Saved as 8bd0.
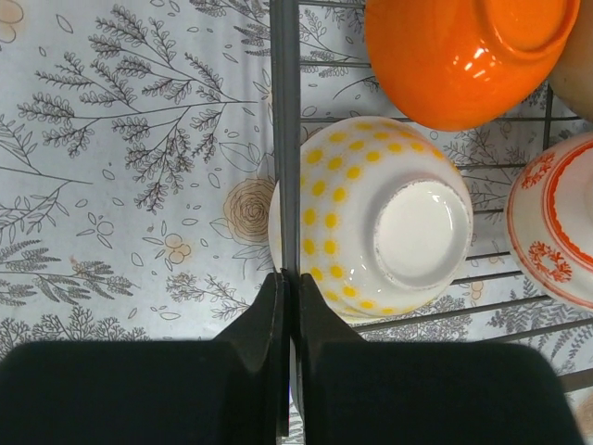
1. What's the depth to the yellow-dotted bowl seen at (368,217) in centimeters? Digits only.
18.2
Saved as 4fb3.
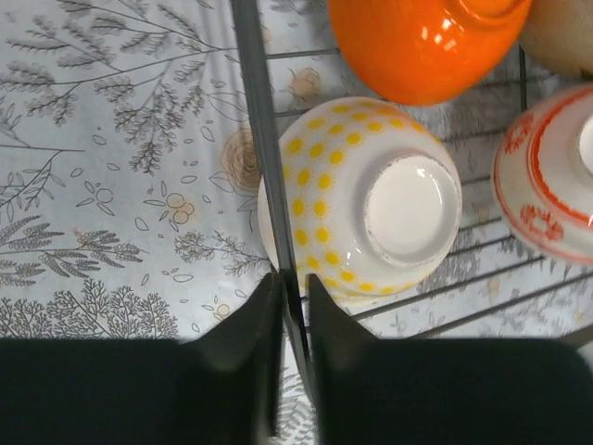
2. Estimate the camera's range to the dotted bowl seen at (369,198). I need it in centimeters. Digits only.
18.0
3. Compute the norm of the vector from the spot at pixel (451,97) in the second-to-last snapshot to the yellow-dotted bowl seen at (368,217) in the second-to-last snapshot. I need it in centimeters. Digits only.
7.3
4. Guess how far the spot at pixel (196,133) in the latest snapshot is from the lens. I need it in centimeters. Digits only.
22.6
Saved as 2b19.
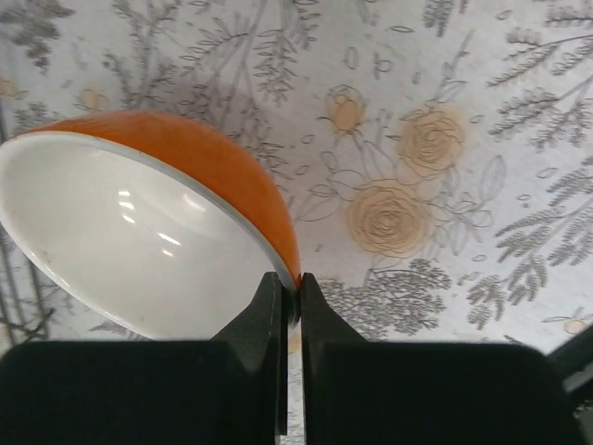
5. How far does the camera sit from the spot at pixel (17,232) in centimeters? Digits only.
15.0
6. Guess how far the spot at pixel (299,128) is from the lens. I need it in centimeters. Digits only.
18.3
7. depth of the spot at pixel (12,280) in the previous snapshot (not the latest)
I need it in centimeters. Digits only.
20.6
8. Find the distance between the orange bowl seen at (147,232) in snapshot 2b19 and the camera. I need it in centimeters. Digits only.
18.3
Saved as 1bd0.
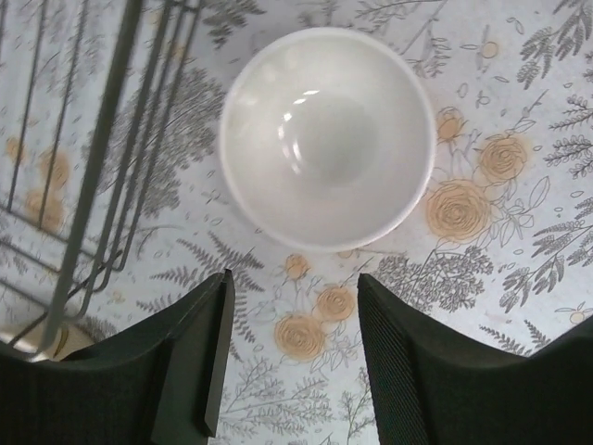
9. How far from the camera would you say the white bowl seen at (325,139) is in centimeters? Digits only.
26.7
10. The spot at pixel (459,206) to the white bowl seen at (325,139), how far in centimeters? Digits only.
9.7
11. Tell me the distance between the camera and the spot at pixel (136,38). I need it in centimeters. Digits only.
28.2
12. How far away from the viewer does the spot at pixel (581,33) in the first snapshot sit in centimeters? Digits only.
20.6
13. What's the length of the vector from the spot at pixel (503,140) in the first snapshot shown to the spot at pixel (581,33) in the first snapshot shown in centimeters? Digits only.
8.9
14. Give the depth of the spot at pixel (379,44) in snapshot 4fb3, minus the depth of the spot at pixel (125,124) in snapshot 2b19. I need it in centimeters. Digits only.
8.1
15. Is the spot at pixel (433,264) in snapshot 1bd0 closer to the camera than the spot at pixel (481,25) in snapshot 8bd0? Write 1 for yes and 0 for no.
0
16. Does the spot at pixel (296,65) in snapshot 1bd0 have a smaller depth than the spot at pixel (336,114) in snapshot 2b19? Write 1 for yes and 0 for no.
0
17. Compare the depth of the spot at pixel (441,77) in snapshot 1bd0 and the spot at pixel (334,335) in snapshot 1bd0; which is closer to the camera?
spot at pixel (441,77) in snapshot 1bd0
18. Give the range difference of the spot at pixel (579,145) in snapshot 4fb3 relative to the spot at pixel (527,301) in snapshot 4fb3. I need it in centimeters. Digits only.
-12.8
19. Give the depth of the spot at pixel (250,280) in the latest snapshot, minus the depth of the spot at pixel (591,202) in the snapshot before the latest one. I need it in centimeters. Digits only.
14.2
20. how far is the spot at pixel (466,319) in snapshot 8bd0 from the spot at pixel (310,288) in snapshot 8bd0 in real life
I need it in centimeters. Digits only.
22.5
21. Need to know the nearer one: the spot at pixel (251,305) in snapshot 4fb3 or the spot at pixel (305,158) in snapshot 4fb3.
spot at pixel (251,305) in snapshot 4fb3
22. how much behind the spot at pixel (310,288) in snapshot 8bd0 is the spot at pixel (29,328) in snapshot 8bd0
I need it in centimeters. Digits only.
9.4
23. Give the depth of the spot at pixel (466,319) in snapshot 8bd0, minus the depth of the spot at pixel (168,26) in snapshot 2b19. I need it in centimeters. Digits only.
12.1
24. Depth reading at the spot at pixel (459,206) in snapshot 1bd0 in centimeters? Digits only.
25.6
